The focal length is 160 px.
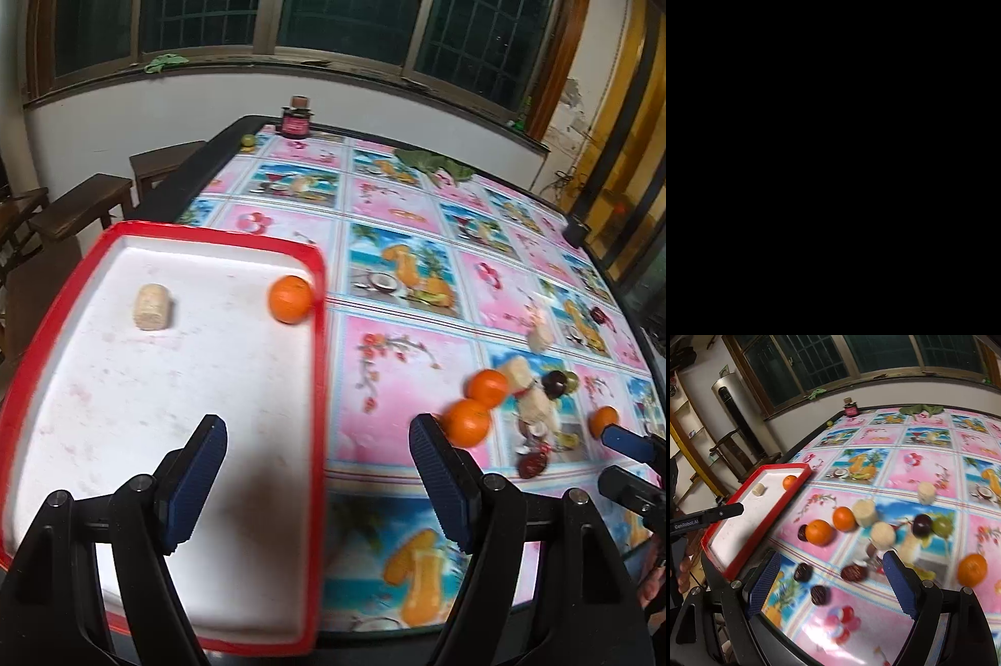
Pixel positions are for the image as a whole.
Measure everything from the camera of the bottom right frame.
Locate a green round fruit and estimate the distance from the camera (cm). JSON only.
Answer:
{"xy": [942, 526], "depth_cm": 15.3}

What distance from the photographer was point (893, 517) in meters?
0.209

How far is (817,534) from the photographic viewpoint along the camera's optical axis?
203 millimetres

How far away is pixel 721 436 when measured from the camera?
1.502 meters

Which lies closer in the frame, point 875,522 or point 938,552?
point 938,552

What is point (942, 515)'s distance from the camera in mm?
180

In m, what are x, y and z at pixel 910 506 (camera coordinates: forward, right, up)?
(0.211, 0.110, -0.008)

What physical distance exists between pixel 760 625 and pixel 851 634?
127 millimetres

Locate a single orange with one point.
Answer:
[971, 571]

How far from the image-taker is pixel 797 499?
0.322m

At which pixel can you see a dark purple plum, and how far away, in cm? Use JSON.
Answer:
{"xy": [922, 525], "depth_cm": 16.2}

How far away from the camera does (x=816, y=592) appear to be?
155 millimetres

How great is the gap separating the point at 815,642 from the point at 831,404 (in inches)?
66.66

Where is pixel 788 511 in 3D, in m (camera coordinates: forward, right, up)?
(0.303, -0.094, -0.022)

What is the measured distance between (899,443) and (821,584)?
34.2 centimetres

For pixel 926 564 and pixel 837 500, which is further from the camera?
pixel 837 500

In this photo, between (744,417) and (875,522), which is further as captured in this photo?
(744,417)

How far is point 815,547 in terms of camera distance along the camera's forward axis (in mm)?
219

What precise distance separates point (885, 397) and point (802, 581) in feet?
4.737

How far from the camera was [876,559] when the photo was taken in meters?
0.176
